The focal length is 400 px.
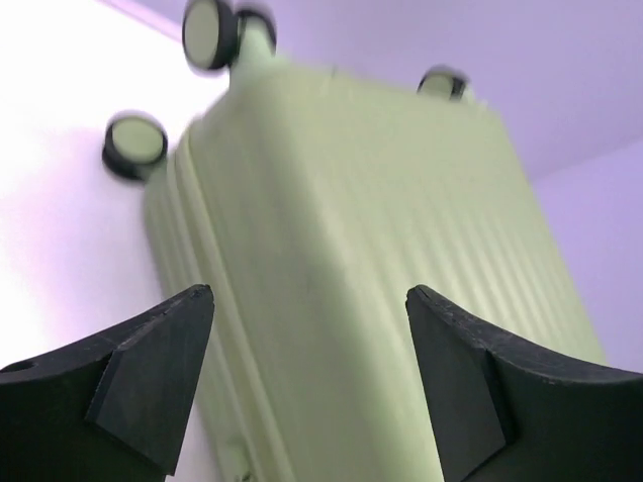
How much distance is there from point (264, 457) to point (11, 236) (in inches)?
10.56

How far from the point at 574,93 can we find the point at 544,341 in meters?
0.53

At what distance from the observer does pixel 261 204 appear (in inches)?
10.12

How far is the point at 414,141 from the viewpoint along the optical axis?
31.1 cm

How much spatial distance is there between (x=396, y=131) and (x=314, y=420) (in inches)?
8.32

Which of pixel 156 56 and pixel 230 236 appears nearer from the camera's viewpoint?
pixel 230 236

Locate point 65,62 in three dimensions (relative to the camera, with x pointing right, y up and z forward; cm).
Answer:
(-25.6, 17.9, 39.6)

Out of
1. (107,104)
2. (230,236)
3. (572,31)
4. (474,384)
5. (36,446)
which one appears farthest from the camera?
(572,31)

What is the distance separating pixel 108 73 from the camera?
42.1 cm

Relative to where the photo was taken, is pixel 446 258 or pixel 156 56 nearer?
pixel 446 258

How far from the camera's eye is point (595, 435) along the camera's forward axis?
0.165 feet

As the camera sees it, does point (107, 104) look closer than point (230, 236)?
No

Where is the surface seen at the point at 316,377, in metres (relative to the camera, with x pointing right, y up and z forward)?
(-0.003, -0.083, 0.239)

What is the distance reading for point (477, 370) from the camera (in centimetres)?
8.0

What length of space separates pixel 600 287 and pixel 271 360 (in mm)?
768

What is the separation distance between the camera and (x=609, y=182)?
0.79m

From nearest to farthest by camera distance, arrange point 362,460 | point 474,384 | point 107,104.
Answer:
point 474,384 < point 362,460 < point 107,104

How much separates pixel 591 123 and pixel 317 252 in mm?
763

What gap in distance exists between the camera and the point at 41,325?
317 millimetres

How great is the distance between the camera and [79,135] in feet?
1.25

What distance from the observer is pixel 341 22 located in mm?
538

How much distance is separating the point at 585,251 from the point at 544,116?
11.43 inches

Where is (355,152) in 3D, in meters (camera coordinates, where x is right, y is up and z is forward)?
(0.022, 0.059, 0.263)
